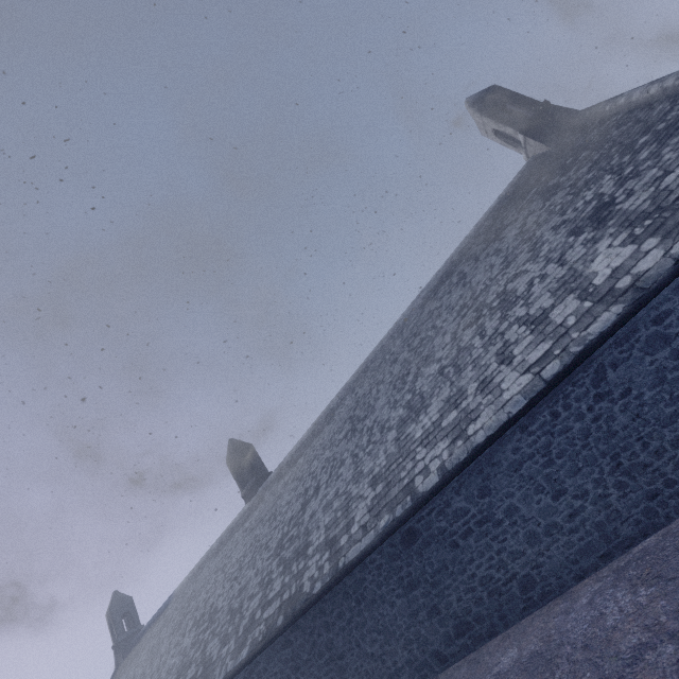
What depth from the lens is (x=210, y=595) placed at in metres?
17.2

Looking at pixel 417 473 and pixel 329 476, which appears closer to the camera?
pixel 417 473

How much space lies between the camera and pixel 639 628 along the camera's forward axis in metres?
4.45

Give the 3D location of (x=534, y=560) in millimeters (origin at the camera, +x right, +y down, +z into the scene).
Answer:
(3945, 4482, 6879)

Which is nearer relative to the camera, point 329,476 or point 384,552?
point 384,552

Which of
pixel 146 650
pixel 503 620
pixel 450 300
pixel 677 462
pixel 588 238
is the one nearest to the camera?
pixel 677 462

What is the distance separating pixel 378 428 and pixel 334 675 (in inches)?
264

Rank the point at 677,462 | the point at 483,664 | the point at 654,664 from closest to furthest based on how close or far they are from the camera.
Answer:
the point at 654,664 → the point at 677,462 → the point at 483,664

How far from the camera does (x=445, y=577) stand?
7.80 meters

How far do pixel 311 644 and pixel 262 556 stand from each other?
5.35 meters

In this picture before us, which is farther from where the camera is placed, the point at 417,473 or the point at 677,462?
the point at 417,473

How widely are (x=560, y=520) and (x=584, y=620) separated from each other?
5.32 ft

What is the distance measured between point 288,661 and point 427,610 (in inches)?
206

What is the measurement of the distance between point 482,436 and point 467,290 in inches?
231

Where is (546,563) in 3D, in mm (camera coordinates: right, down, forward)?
(4129, 4466, 6758)

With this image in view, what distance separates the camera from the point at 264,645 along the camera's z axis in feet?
34.0

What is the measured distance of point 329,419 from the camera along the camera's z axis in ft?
55.9

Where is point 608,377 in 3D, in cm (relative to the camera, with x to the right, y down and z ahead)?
(511, 72, 645)

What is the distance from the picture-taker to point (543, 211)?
10.4 meters

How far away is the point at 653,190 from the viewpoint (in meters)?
7.26

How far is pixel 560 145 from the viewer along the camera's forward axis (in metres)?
11.8

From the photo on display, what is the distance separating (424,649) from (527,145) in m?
16.5

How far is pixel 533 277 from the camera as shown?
9.08m
